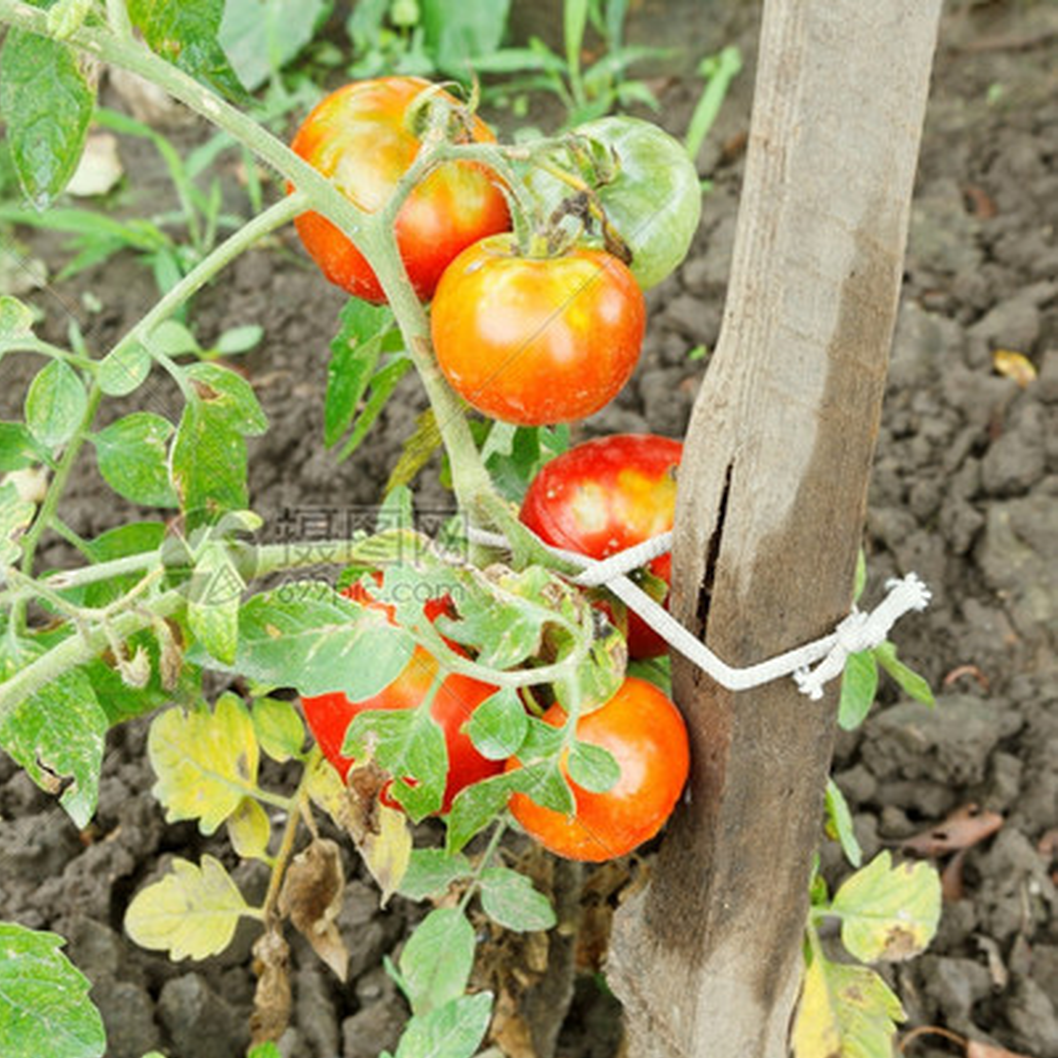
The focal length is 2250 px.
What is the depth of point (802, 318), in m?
0.612
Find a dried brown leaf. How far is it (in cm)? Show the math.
Pixel: (318, 900)
Endpoints: (310, 845), (342, 979)
Apparent span = sqrt((342 - 310)^2 + (979 - 845)^2) = 138 px
Real span: about 5.0 cm
Distance from the camera = focal length * real span / apparent span = 2250 * 5.0 / 138 = 81.5 cm
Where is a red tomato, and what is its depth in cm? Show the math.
Pixel: (371, 175)
Endpoints: (329, 96), (448, 263)
Apparent span = sqrt((448 - 329)^2 + (263 - 96)^2) = 205 px
Real span: about 6.2 cm
Distance from the camera = focal length * real span / apparent span = 2250 * 6.2 / 205 = 68.0 cm
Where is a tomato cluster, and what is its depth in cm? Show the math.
Pixel: (527, 374)
Endpoints: (469, 109), (585, 855)
Apparent span = sqrt((585 - 469)^2 + (855 - 109)^2) = 755 px
Real span: about 22.3 cm
Distance from the camera = focal length * real span / apparent span = 2250 * 22.3 / 755 = 66.5 cm
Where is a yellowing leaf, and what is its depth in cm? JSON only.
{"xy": [845, 1030], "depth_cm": 77.4}
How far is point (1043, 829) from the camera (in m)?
0.936
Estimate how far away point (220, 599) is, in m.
0.626
